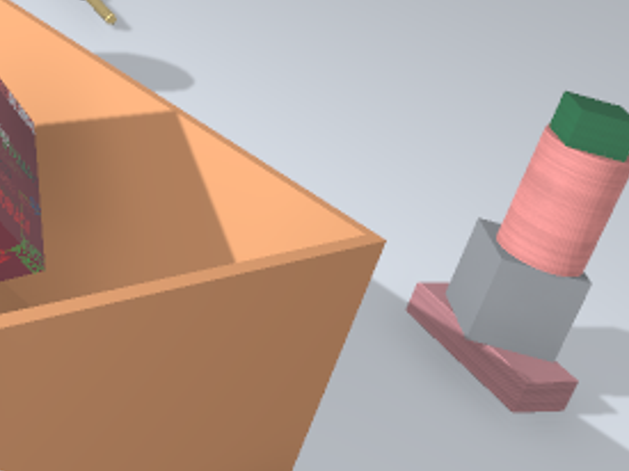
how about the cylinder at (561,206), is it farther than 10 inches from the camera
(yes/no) yes
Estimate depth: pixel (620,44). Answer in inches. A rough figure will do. 61
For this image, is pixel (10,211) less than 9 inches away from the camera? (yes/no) no
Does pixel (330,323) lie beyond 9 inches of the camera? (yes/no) yes
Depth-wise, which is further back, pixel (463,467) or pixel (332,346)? pixel (463,467)
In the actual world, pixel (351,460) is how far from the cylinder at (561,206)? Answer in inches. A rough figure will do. 6
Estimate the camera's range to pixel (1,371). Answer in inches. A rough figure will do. 12
